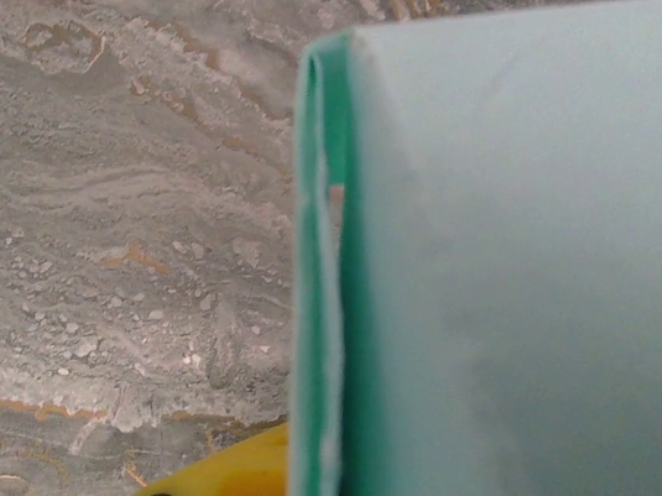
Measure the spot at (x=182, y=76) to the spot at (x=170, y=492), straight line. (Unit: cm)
13 cm
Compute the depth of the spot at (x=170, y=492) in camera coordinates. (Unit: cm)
6 cm
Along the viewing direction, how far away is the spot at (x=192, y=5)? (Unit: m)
0.16 m
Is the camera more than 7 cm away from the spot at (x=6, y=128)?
Yes
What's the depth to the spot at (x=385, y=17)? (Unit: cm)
18 cm
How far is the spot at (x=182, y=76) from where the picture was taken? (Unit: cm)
16 cm
